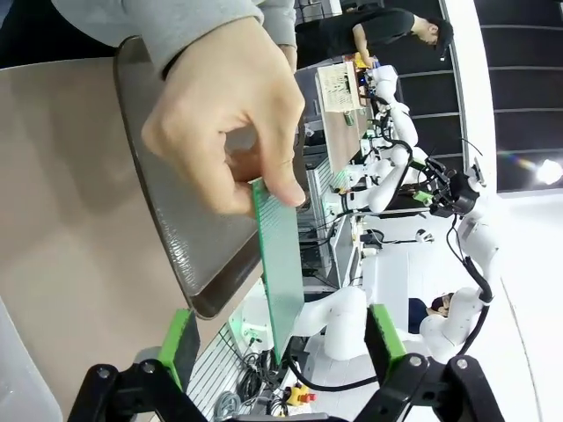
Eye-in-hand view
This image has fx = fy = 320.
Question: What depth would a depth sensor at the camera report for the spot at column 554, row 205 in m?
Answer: Around 4.20m

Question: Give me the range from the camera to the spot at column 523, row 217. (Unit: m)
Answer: Around 4.36m

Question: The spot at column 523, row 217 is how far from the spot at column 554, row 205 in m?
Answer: Around 0.80m

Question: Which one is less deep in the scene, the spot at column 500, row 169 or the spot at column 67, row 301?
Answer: The spot at column 67, row 301

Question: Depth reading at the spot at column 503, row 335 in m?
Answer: Around 2.83m

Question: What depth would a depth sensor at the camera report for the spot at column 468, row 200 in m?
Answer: Around 0.65m

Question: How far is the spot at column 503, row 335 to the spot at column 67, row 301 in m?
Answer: Around 3.98m

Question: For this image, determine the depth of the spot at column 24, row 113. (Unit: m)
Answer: Around 0.30m

